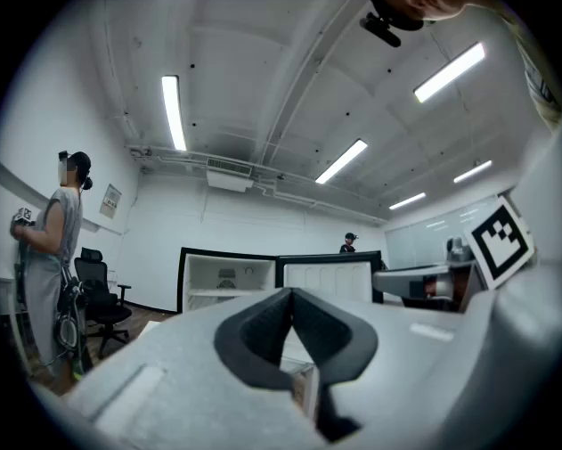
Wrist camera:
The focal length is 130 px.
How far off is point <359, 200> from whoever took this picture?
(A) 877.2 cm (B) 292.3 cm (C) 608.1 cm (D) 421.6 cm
(D) 421.6 cm

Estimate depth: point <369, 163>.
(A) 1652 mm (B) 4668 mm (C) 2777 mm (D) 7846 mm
(C) 2777 mm

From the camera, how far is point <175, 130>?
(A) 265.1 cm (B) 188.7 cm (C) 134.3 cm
(C) 134.3 cm

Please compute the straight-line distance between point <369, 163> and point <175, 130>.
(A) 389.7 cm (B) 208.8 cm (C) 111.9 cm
(A) 389.7 cm

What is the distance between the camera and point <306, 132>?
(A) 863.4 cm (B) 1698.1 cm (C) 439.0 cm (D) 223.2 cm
(D) 223.2 cm

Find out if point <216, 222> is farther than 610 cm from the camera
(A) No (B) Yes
(A) No

